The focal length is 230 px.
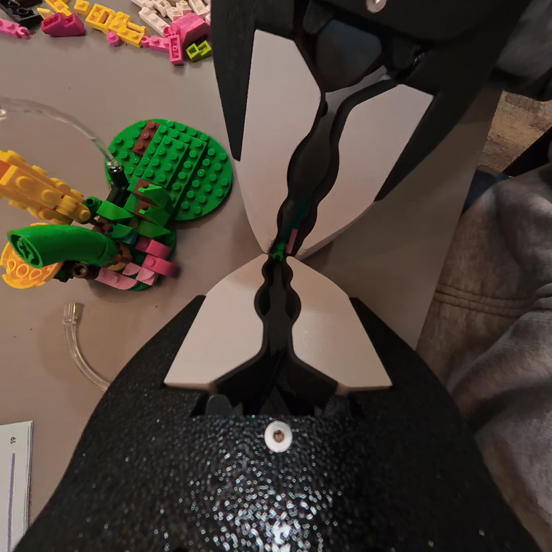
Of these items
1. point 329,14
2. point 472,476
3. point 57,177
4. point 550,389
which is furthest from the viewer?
point 57,177

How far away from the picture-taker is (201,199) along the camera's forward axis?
144 millimetres

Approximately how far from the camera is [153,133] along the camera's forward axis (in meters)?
0.15

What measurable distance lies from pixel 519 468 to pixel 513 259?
135 millimetres

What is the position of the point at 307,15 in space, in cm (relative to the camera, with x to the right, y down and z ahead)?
(1.0, -7.9, 7.0)

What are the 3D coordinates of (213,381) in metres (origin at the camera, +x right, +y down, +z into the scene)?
(-0.017, 0.029, 0.064)

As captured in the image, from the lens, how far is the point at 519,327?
0.426 ft

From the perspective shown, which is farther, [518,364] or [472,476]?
[518,364]

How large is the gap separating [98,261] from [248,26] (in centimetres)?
11.1

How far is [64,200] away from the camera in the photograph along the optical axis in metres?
0.10

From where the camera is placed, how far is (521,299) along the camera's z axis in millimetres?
161

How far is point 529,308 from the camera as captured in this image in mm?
140

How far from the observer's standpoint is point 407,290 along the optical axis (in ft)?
0.49

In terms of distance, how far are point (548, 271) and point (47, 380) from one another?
0.28 metres

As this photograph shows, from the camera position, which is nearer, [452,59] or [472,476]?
[472,476]

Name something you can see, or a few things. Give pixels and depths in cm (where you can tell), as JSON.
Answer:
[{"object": "round green studded plate", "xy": [186, 173], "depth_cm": 14.3}, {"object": "brick model", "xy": [97, 239], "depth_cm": 10.6}, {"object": "curved clear tube", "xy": [74, 351]}]

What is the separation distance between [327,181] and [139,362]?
10.4 centimetres

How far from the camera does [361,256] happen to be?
151 millimetres
